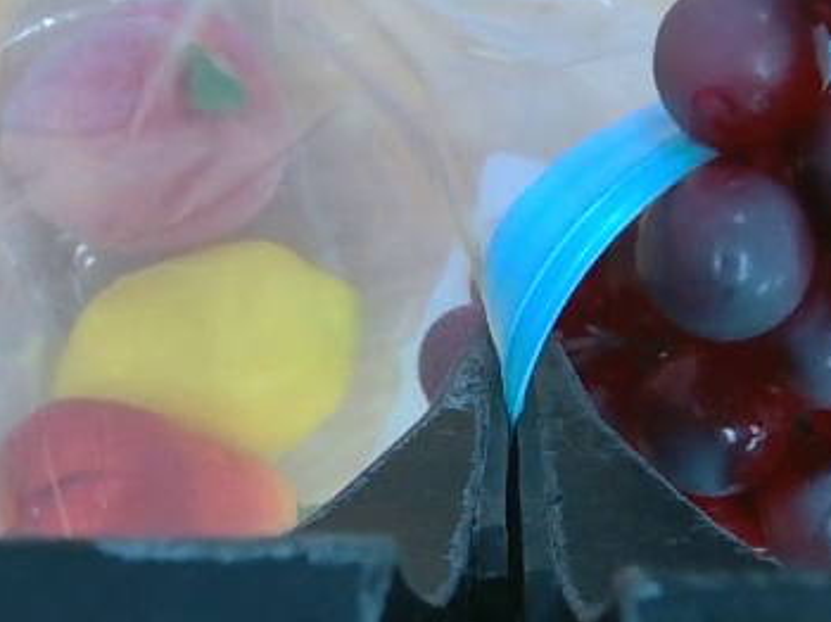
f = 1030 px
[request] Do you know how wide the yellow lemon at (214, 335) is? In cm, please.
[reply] Close to 5.9 cm.
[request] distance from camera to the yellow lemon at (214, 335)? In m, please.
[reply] The yellow lemon at (214, 335) sits about 0.319 m away.
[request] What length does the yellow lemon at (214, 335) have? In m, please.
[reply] I'd guess 0.083 m.
